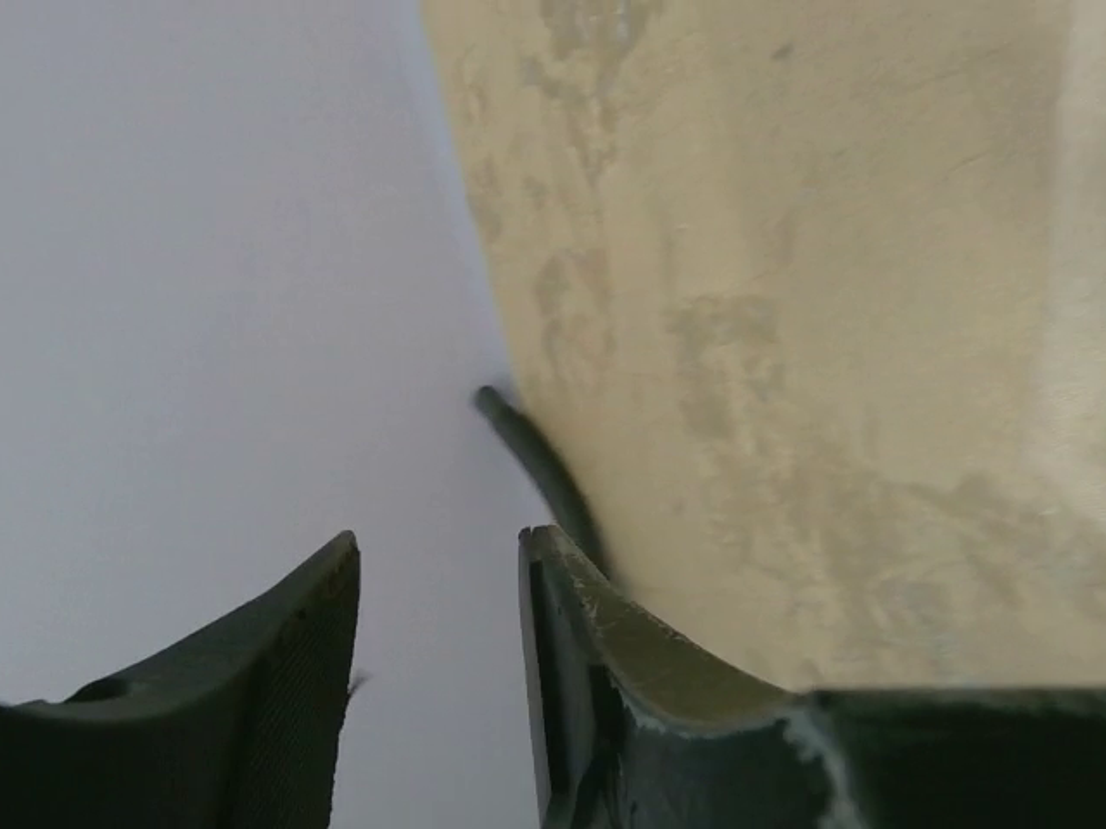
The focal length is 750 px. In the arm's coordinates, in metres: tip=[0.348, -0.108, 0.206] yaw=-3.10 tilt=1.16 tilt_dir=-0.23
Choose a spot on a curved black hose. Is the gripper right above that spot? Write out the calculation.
Curved black hose: at (517, 430)
Going straight down, the gripper lands at: (1064, 360)
Error right in the image ≈ -0.312 m
Error up in the image ≈ -0.211 m
Image right, in the arm's axes = (cos(yaw), sin(yaw)) = (cos(-3.10), sin(-3.10)) = (-0.999, -0.042)
Image up, in the arm's axes = (-sin(yaw), cos(yaw)) = (0.042, -0.999)
Move = error right × image right + error up × image up = -0.312 × (-0.999, -0.042) + (-0.211) × (0.042, -0.999) = (0.303, 0.224) m
Target = tip + move = (0.348, -0.108) + (0.303, 0.224) = (0.651, 0.116) m
Distance to move = √(0.303² + 0.224²) = 0.377 m
Lined up (within 0.02 m)? 0.377 ≥ 0.02, so no
